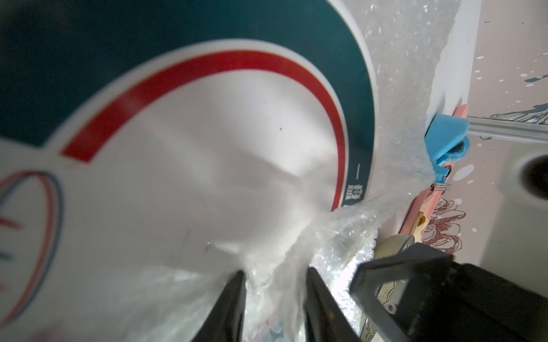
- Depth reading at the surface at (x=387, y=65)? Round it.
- 12 cm
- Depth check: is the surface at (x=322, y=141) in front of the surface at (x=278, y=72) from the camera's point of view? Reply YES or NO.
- NO
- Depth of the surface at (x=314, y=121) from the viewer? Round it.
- 10 cm
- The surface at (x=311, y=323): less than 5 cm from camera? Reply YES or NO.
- NO
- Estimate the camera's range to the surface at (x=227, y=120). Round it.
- 7 cm
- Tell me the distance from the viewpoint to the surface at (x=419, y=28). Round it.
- 14 cm
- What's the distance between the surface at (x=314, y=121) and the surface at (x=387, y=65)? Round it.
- 7 cm
